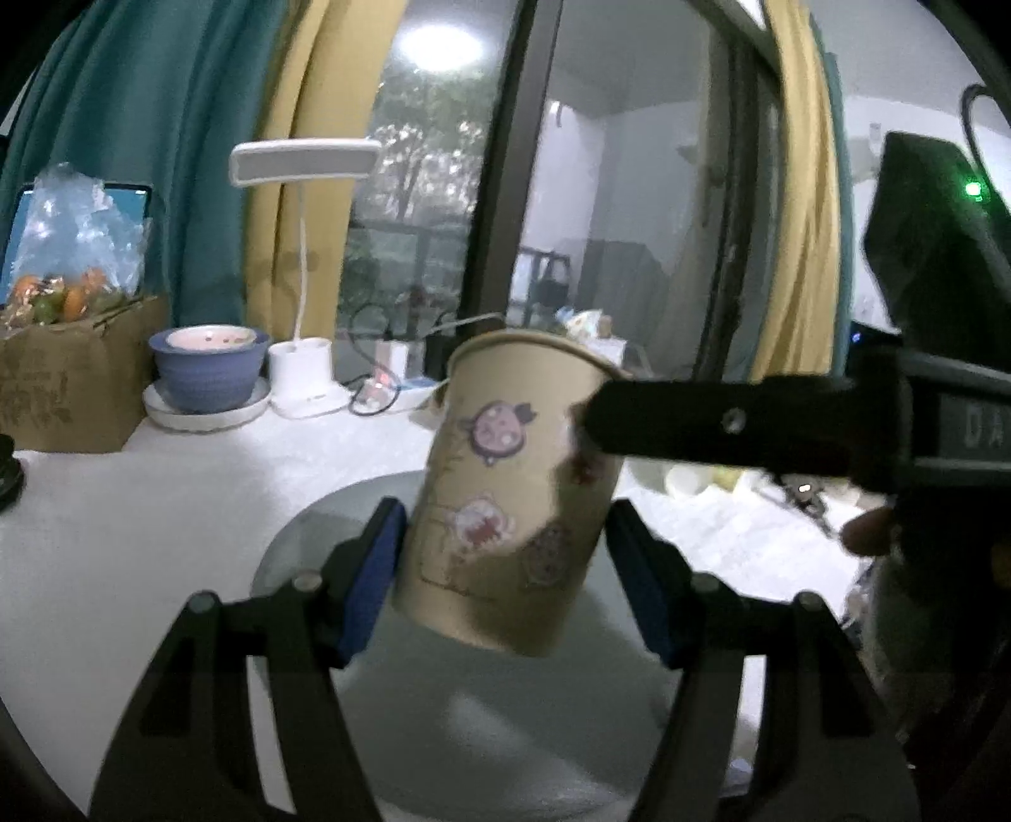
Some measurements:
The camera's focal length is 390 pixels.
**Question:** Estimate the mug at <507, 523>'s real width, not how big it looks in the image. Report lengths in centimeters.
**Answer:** 5.2 cm.

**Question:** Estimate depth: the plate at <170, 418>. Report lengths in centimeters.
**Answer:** 30.5 cm.

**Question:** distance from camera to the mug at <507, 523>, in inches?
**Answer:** 3.6 in.

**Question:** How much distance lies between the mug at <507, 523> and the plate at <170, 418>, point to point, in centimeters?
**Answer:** 42.1 cm.

